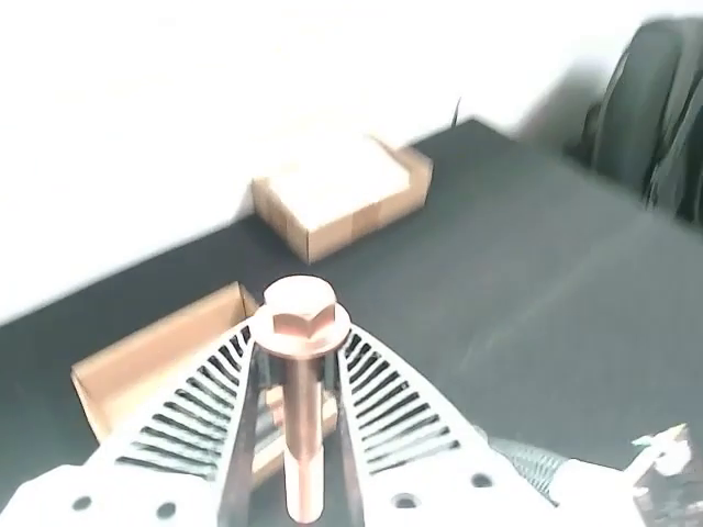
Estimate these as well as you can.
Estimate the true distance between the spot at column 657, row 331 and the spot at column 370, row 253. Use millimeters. roughly 357 mm
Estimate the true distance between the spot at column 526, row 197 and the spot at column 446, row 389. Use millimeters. roughly 401 mm
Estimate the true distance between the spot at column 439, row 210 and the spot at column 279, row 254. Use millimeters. roughly 241 mm
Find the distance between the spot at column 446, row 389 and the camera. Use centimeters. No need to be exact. roughly 50 cm
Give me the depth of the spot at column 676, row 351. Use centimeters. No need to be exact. roughly 58 cm
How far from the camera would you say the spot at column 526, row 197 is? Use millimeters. roughly 779 mm
